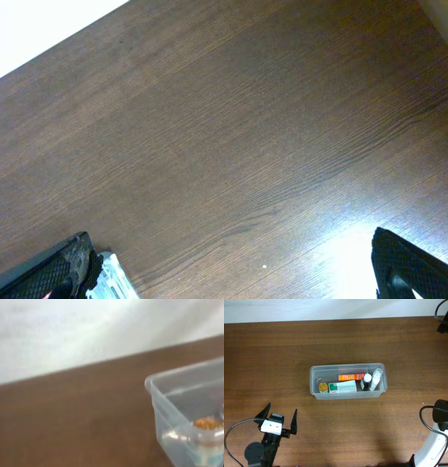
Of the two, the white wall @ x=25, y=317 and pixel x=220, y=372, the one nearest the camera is pixel x=220, y=372.
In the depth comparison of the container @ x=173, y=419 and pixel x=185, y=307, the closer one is the container @ x=173, y=419.
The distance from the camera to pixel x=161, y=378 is 32.2 cm.
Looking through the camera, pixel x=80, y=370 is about 60.1 cm away.
